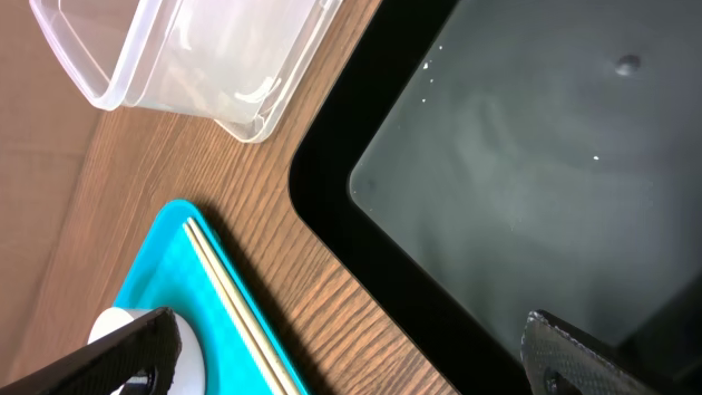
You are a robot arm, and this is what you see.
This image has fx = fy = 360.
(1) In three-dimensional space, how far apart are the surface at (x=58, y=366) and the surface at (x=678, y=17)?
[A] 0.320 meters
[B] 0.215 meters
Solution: B
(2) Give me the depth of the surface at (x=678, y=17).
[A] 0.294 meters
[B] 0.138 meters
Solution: B
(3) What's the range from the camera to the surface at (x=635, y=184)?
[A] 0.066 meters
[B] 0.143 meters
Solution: B
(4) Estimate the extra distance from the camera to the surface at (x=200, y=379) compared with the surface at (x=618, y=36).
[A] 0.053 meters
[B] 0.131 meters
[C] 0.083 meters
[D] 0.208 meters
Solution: B
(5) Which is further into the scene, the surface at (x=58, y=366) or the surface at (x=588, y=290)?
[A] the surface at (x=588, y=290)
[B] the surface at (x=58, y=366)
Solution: A
